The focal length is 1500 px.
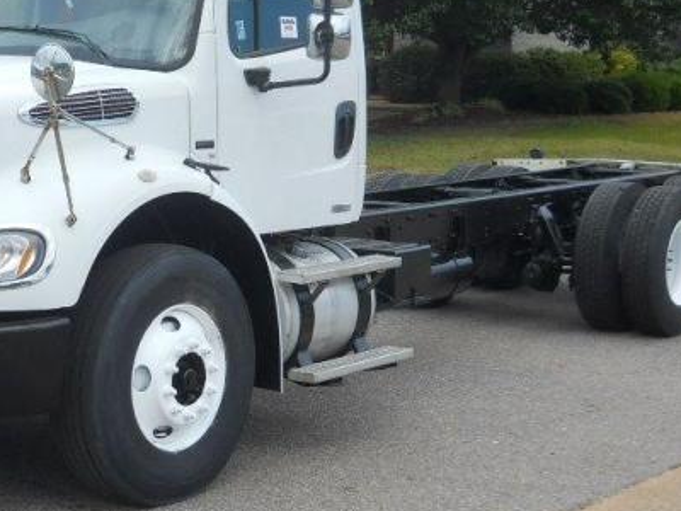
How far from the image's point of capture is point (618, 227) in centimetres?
1006

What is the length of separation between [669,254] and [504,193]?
1202 mm

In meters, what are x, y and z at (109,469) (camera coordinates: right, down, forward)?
(-0.90, 0.84, 5.84)

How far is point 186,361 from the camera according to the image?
6.19 m

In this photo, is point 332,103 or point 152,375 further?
point 332,103

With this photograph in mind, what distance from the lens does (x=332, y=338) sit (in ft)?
23.6

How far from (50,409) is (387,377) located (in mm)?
3521

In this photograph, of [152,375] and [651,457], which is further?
[651,457]

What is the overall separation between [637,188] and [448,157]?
11892 millimetres

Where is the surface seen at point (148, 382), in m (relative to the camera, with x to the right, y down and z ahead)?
(-0.77, 0.51, 6.02)

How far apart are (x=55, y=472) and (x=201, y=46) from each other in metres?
2.00

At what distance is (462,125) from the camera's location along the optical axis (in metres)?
29.0

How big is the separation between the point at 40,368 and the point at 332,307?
1911 millimetres

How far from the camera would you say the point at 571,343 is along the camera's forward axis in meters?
10.1

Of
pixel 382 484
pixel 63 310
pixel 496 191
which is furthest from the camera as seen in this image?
pixel 496 191

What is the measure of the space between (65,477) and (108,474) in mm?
777

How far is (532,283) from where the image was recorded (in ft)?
36.0

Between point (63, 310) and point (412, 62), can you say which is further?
point (412, 62)

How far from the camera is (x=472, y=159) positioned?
2166 centimetres

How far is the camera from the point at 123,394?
5.84 metres

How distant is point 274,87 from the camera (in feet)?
22.6

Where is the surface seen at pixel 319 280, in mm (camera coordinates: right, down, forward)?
(-98, 113, 6909)

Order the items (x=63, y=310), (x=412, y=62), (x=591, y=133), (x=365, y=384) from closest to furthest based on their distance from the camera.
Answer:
(x=63, y=310) → (x=365, y=384) → (x=591, y=133) → (x=412, y=62)
